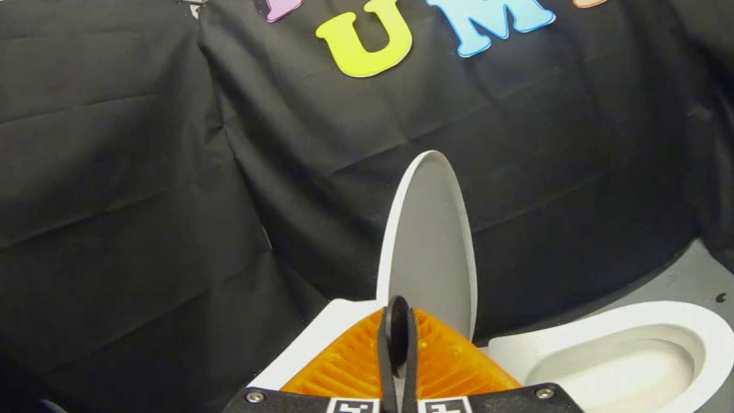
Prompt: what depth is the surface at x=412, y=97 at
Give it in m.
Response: I'd say 0.968 m.

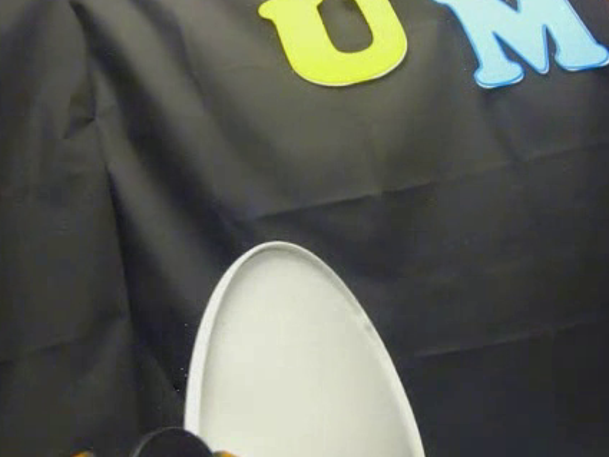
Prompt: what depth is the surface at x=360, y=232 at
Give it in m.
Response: I'd say 0.992 m.

